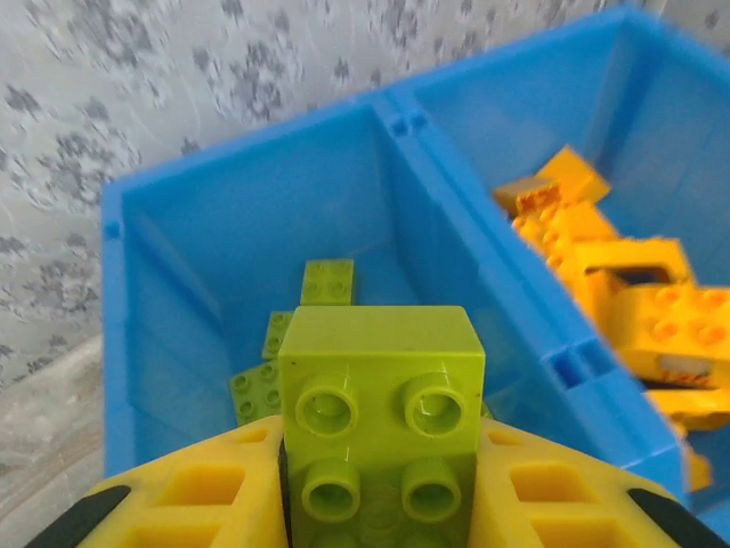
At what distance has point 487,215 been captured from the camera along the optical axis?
17.8cm

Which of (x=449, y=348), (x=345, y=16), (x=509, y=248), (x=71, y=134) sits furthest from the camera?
(x=345, y=16)

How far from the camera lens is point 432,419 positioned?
70 mm

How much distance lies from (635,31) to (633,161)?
75 mm

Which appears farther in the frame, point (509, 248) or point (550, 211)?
point (550, 211)

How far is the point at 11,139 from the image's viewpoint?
8.79 inches

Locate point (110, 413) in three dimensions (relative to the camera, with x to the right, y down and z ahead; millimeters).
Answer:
(-89, 48, 152)

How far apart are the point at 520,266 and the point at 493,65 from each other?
0.434ft

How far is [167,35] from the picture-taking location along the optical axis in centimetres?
23.4

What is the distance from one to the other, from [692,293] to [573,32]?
0.15 meters

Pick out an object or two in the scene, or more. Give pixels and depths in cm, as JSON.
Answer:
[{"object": "lime green brick", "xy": [380, 347], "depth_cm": 6.9}, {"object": "blue tray", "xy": [171, 297], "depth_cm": 22.8}]

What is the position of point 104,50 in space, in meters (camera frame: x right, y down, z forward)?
(-0.134, -0.112, 0.222)

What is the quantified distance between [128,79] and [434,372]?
0.25 metres

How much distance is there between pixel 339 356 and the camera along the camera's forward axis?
0.220 ft

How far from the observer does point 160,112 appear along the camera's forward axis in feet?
0.84

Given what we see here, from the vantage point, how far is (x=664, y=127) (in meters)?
0.25

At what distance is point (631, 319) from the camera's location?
0.20 m

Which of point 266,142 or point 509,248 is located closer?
point 509,248
